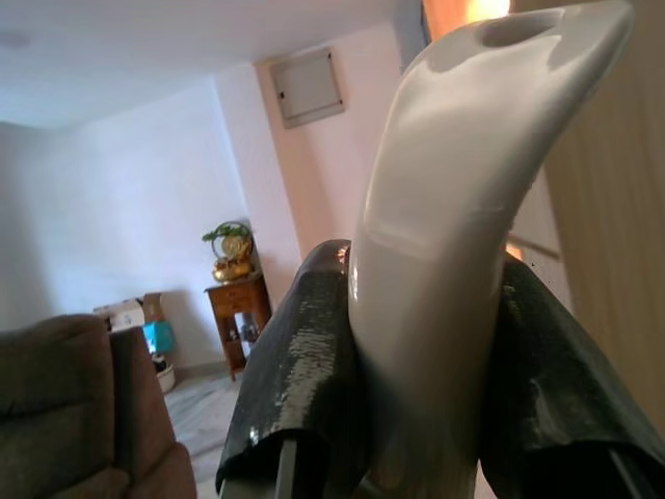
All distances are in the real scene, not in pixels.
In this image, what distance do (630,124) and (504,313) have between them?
3.244 ft

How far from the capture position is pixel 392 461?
0.07 m

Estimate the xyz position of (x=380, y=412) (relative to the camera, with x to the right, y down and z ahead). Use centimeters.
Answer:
(0.7, 2.5, 6.2)

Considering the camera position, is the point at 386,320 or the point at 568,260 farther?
the point at 568,260

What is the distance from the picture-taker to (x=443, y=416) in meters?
0.06

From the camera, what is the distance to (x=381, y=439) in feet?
0.21

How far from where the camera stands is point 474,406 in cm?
6.2

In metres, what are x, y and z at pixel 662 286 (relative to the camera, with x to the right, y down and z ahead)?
(0.671, 0.089, 0.851)

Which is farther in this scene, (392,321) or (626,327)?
(626,327)

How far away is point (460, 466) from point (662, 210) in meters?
1.00

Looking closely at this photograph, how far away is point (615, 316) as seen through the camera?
87.7cm

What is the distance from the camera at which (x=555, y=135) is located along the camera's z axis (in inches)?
2.50

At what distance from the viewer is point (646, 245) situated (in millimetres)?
846

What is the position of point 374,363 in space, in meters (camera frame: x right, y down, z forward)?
(0.006, 0.017, 0.060)

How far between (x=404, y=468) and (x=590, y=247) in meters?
0.96

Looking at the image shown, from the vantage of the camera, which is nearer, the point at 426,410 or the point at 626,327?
the point at 426,410

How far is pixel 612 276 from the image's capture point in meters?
0.87

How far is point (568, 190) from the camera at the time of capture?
86.0 cm

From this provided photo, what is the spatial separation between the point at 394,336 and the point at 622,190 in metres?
0.98
